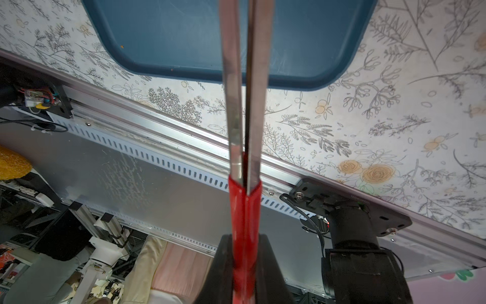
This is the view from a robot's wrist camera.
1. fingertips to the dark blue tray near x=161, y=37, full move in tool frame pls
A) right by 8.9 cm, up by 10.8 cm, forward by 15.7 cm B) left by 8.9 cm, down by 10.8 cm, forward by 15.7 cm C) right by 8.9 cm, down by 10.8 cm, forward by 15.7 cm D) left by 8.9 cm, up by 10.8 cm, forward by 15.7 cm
D)
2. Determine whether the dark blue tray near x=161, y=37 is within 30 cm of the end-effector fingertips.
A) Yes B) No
A)
